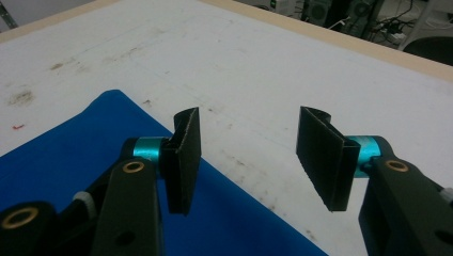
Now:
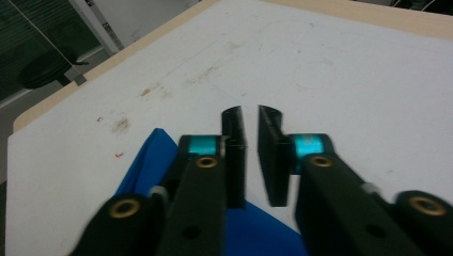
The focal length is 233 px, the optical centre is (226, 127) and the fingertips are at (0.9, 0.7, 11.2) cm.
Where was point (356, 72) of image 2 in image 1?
[264, 59]
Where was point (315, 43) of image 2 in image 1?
[233, 35]
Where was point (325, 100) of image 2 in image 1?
[240, 79]
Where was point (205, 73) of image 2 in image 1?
[128, 52]
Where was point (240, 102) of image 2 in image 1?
[164, 79]
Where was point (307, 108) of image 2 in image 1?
[225, 84]
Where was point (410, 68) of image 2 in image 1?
[304, 60]
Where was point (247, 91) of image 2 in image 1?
[170, 69]
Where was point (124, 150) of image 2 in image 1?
[26, 123]
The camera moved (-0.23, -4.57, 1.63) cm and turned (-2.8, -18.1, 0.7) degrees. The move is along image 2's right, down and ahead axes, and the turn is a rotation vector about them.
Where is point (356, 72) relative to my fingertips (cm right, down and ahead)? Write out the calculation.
In image 1: (264, 59)
Lens distortion: small
With the camera's turn undone = (264, 59) rotated by (2.8, 18.1, -0.7) degrees = (347, 37)
Disparity in y = 37 - 72 = -35 px
Pixels from centre = 37 - 127 = -90 px
Depth = (focal length * move down - pixels from centre * move ahead) / disparity = (233 * (-4.57) - (-90) * 1.63) / (-35) = (-1064.81 - (-146.7)) / (-35) = -918.11 / (-35) = 26.2 cm
Right of the camera: about 14.8 cm
Down from the camera: about -6.3 cm
From the fingertips = (right, down, depth) - fingertips = (14.8, -6.3, 26.2) - (0.9, 0.7, 11.2) = (13.9, -7.0, 15.0) cm
If I closed now, would that point be between the fingertips? no
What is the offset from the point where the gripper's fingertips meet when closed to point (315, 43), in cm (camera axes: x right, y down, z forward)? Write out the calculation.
In image 1: (233, 35)
Lens distortion: small
With the camera's turn undone = (233, 35) rotated by (2.8, 18.1, -0.7) degrees = (310, 15)
Disparity in y = 15 - 43 = -28 px
Pixels from centre = 15 - 127 = -112 px
Depth = (focal length * move down - pixels from centre * move ahead) / disparity = (233 * (-4.57) - (-112) * 1.63) / (-28) = (-1064.81 - (-182.56)) / (-28) = -882.25 / (-28) = 31.5 cm
Right of the camera: about 12.2 cm
Down from the camera: about -11.6 cm
From the fingertips = (right, down, depth) - fingertips = (12.2, -11.6, 31.5) - (0.9, 0.7, 11.2) = (11.3, -12.3, 20.3) cm
If I closed now, would that point be between the fingertips? no
